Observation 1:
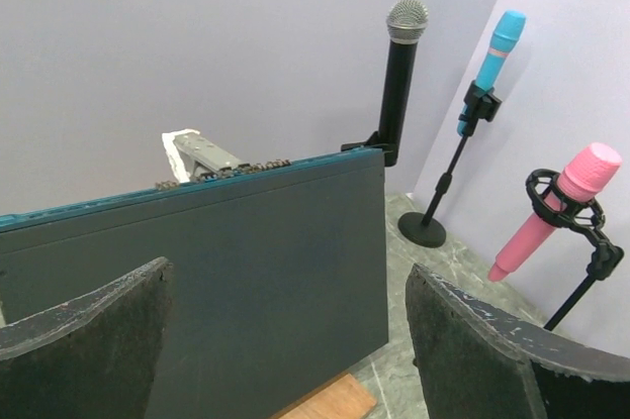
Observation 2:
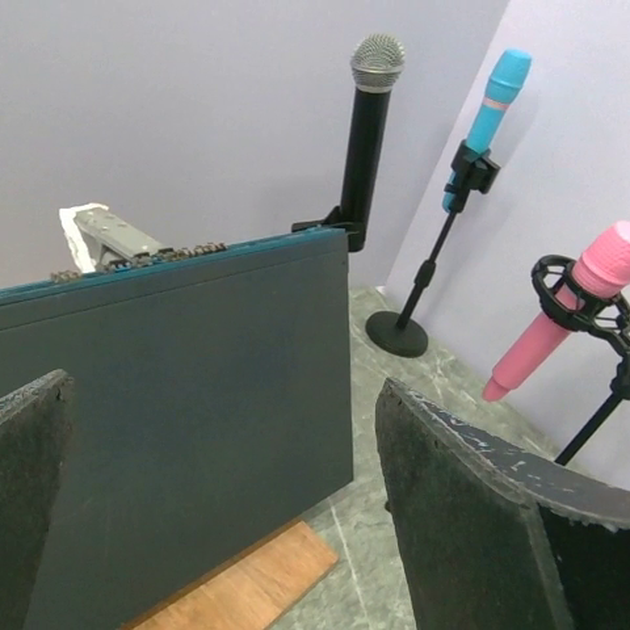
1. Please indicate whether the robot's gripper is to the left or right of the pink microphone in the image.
Left.
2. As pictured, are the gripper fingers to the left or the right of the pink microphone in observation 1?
Left.
